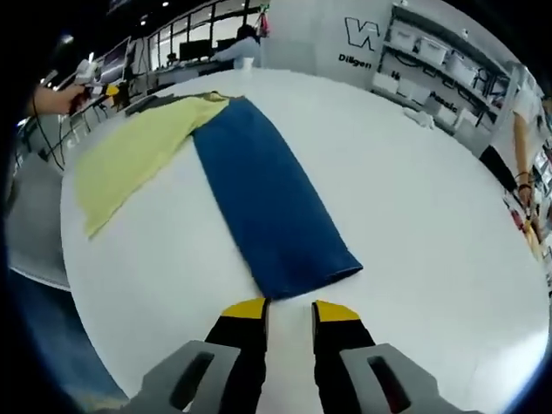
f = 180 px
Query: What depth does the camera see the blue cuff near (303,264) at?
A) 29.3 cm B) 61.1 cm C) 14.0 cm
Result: C)
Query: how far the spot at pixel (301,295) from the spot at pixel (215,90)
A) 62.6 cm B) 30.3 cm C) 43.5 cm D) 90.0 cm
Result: A)
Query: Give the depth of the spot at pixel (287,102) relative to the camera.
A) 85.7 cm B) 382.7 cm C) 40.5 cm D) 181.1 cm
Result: C)
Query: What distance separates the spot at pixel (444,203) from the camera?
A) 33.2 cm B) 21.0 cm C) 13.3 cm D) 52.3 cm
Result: B)
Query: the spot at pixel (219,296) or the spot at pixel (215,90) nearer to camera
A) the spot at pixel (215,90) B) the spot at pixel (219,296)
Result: B)
